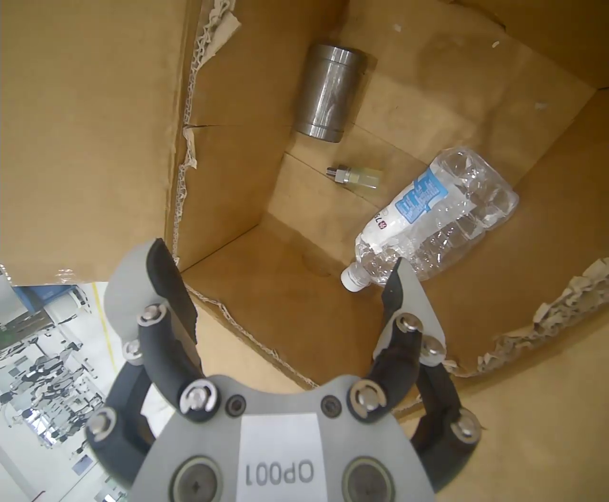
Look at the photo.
the metal cylinder at pixel (328, 92) to the small fitting at pixel (354, 175) dist ... 3.3 in
estimated width of the metal cylinder at pixel (328, 92) ... 1.9 in
